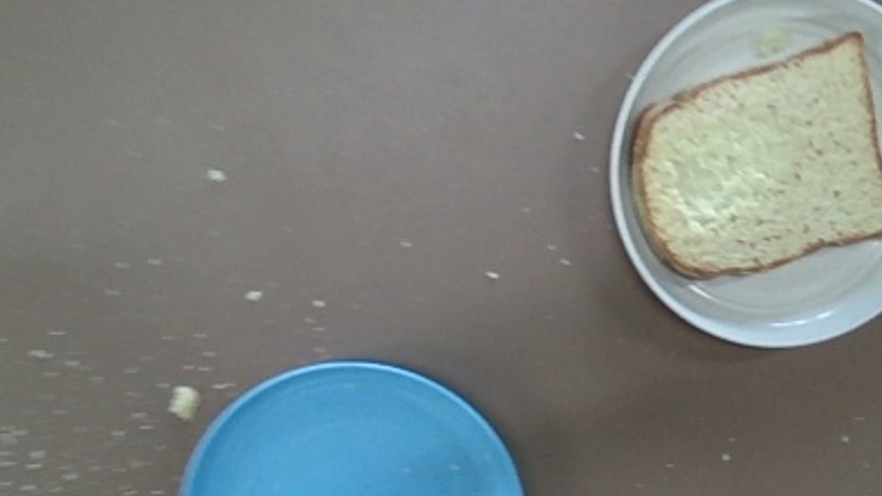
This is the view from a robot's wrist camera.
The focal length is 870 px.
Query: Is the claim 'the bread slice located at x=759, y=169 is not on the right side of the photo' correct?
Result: no
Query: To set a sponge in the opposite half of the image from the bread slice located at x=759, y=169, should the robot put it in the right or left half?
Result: left
